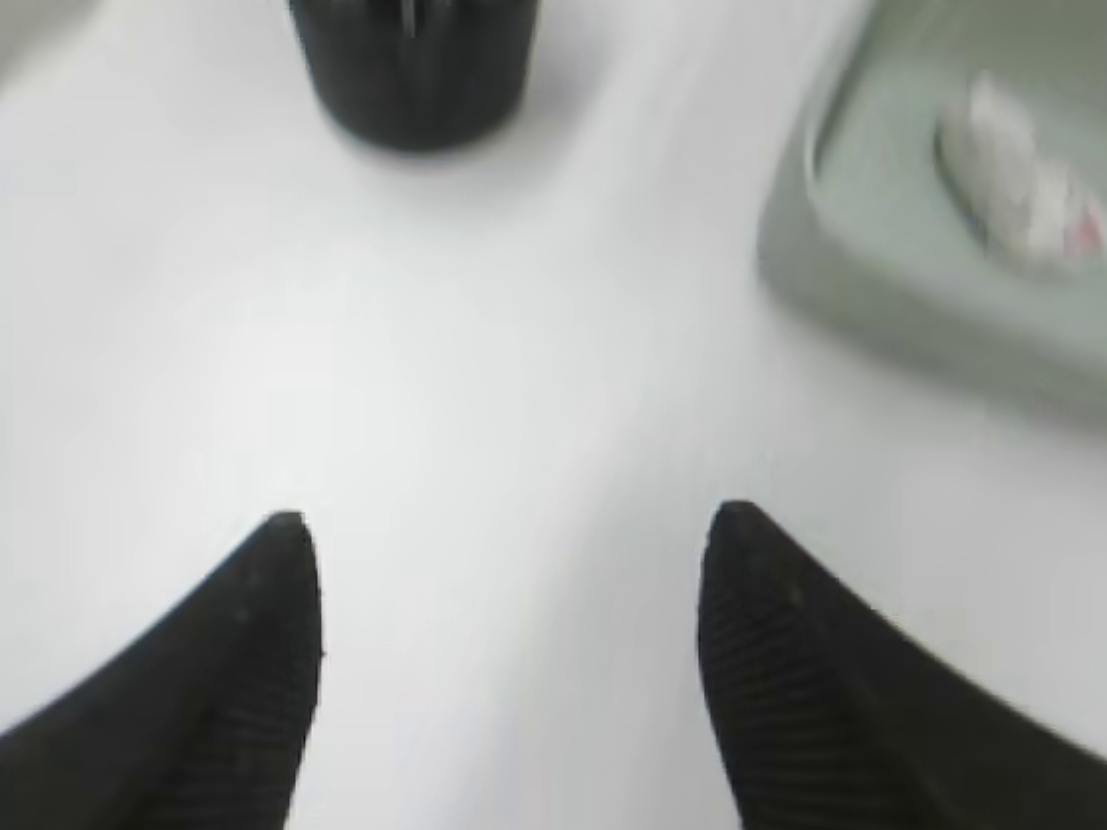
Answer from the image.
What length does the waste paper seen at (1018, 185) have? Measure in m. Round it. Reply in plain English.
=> It's 0.07 m long.
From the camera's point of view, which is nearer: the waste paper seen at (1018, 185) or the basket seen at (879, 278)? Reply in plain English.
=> the basket
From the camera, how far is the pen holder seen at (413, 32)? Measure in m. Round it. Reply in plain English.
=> Somewhere near 0.27 m.
